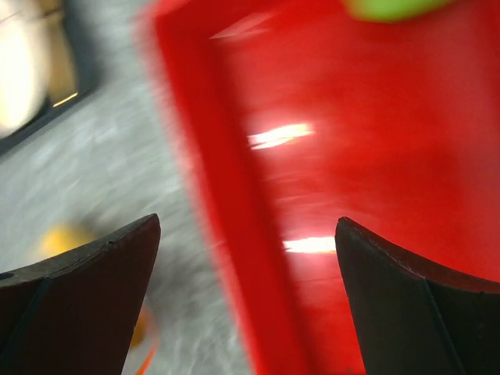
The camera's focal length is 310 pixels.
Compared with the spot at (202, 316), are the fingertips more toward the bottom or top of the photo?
The fingertips are nearer the top of the photo than the spot at (202, 316).
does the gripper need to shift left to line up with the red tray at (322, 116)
nope
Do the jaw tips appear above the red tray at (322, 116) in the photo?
Nope.
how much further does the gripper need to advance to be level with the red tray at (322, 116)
16.0 cm more.
